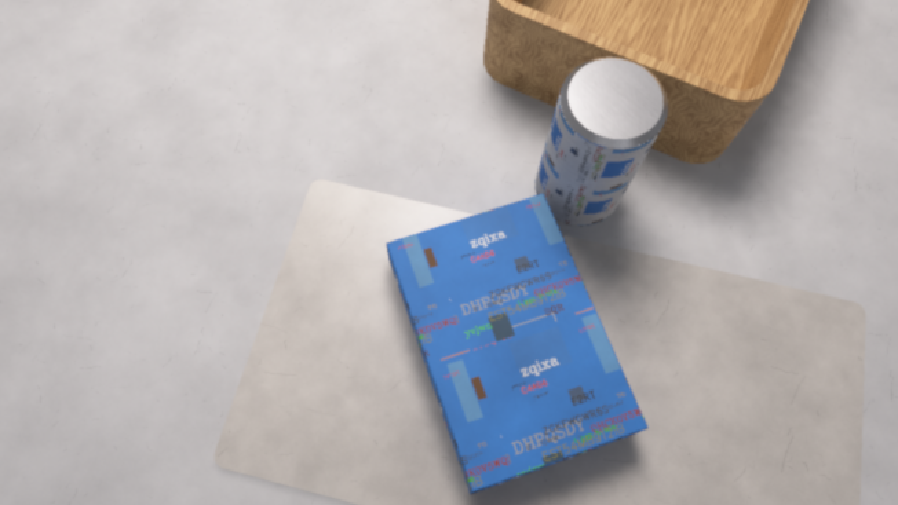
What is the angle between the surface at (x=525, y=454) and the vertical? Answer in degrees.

about 90°

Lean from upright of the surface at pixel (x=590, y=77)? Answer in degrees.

about 90°

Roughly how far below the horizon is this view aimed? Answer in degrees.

about 68°

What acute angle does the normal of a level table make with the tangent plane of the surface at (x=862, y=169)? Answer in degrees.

about 90°

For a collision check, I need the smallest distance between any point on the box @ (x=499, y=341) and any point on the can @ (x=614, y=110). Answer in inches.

about 0.2 in

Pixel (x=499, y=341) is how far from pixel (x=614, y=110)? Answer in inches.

about 6.4 in

